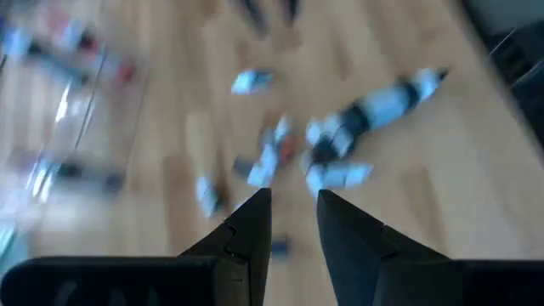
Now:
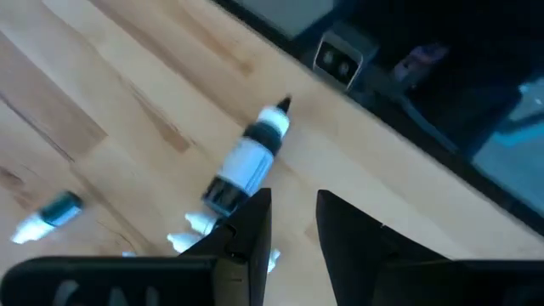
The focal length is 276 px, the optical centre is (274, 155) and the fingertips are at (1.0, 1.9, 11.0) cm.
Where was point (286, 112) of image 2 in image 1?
[441, 80]
